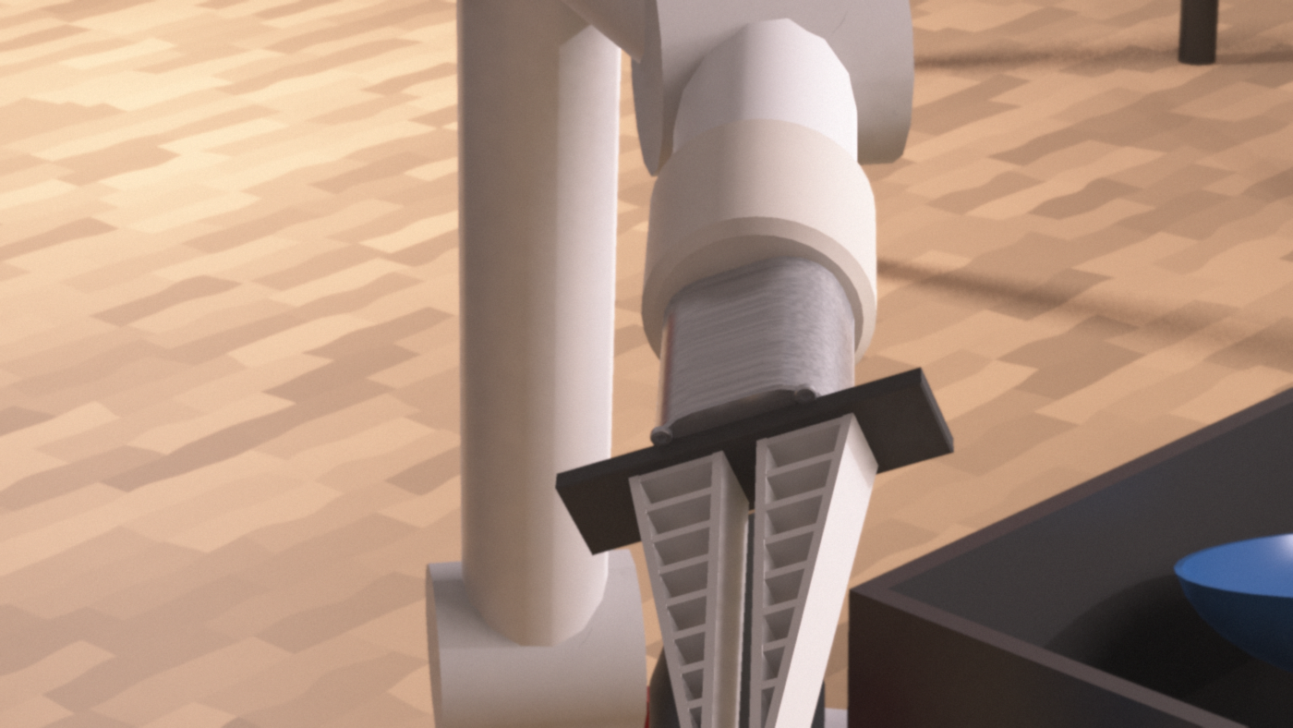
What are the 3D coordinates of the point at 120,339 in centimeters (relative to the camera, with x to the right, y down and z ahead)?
(-30.0, -1.4, 180.1)

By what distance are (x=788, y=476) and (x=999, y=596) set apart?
0.579 m

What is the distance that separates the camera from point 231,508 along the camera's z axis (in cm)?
157.1

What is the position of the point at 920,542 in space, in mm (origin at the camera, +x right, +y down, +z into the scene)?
(132, 86, 1522)

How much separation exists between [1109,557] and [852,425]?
630mm

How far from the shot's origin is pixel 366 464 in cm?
162.3

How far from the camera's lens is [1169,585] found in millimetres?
1329

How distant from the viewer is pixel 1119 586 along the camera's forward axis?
1.302m

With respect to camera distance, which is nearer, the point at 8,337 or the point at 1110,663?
the point at 1110,663

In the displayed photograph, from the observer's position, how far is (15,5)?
8.308ft

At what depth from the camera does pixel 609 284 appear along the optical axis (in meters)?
0.928

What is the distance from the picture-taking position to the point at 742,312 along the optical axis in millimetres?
714

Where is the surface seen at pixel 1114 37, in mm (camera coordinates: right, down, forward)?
(355, -248, 2400)

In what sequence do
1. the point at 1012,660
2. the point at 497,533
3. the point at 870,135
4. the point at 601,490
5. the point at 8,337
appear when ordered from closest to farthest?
the point at 601,490 → the point at 870,135 → the point at 497,533 → the point at 1012,660 → the point at 8,337

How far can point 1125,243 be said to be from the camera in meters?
1.941

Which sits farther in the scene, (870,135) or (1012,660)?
(1012,660)

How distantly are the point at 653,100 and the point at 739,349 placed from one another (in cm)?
13.3

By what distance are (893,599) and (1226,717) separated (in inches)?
9.12

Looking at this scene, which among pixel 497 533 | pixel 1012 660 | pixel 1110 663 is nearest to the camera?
pixel 497 533

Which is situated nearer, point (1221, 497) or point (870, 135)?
point (870, 135)

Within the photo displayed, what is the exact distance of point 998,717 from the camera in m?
1.149

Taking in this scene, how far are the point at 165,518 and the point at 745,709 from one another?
58.2cm

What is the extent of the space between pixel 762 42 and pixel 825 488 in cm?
16.6
